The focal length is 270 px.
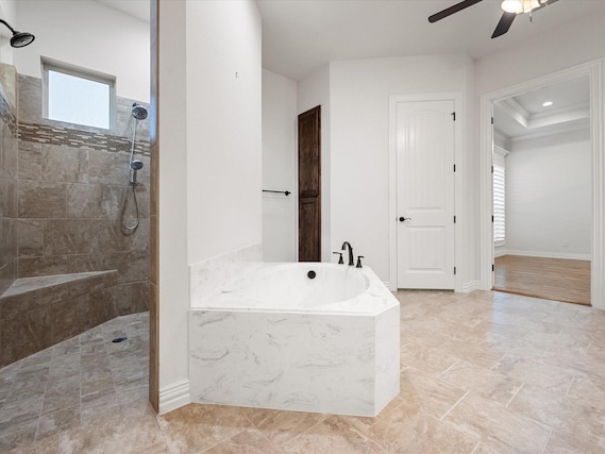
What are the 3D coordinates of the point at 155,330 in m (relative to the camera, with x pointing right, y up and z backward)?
(-0.66, -0.46, -1.21)

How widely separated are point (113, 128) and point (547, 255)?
25.5 ft

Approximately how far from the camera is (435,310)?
8.37 ft

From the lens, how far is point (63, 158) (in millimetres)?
2225

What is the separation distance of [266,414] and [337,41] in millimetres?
3393

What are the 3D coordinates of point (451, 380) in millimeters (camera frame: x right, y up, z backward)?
(792, -817, -1467)

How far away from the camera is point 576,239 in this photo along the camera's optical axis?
17.8 feet

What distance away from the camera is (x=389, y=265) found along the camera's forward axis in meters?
3.28

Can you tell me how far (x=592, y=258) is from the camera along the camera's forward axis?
8.47 ft

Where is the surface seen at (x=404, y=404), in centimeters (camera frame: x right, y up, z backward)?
(47, -83, -128)

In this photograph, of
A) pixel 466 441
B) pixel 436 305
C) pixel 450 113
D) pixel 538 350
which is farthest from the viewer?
pixel 450 113

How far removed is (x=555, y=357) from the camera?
170 cm

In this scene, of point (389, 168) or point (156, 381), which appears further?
point (389, 168)

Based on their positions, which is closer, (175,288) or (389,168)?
(175,288)

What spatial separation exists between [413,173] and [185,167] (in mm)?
2742

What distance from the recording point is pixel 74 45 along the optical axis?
2.32 metres

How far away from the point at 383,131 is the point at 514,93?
4.64 ft

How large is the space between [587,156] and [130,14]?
759 centimetres

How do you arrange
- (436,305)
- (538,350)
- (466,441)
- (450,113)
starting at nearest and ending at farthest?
(466,441)
(538,350)
(436,305)
(450,113)

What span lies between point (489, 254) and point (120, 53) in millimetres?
4372

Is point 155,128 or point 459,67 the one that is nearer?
point 155,128

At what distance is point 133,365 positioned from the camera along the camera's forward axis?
162cm

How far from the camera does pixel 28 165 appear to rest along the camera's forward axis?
2089 millimetres
